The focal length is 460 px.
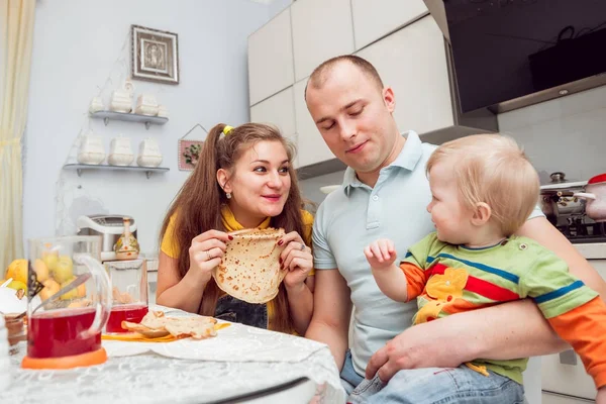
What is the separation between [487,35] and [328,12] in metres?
1.24

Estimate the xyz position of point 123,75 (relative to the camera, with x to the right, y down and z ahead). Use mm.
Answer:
(-1303, -921, 3352)

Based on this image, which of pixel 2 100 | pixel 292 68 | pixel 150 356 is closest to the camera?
pixel 150 356

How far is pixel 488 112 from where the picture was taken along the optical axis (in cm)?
236

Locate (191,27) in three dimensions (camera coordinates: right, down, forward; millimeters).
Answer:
(-893, -1394, 3691)

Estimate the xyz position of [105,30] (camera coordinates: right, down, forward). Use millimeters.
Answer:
(-1411, -1224, 3297)

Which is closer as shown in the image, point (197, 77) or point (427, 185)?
point (427, 185)

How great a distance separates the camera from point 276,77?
3512 millimetres

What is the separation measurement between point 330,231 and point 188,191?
57cm

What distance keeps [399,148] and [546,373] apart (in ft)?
2.95

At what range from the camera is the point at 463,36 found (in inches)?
84.2

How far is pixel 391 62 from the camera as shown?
2559 millimetres

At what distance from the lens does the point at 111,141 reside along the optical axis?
3.21 metres

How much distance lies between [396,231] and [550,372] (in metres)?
0.80

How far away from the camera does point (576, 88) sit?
209 cm

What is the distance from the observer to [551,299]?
859 mm

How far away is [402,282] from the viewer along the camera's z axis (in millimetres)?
1023

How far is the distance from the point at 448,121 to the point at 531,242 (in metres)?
1.46

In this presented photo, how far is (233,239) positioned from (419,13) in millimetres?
1770

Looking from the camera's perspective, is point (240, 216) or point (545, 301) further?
point (240, 216)

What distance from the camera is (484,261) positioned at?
3.08 ft

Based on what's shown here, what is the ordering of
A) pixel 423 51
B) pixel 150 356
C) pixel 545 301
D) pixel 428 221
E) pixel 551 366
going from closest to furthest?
1. pixel 150 356
2. pixel 545 301
3. pixel 428 221
4. pixel 551 366
5. pixel 423 51
